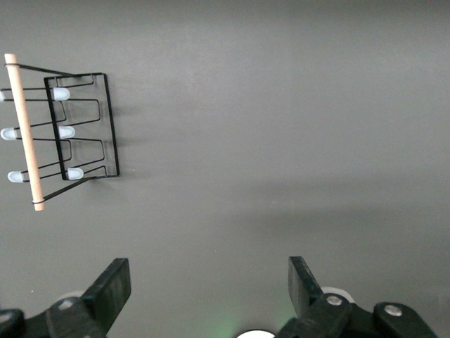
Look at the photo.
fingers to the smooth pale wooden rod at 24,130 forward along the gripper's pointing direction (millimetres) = 280
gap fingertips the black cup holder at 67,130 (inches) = 17.4
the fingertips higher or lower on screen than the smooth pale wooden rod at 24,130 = lower
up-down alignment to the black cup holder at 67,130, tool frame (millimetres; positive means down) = -108
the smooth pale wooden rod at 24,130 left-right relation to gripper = left
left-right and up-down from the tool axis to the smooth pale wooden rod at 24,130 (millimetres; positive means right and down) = (-317, -105)
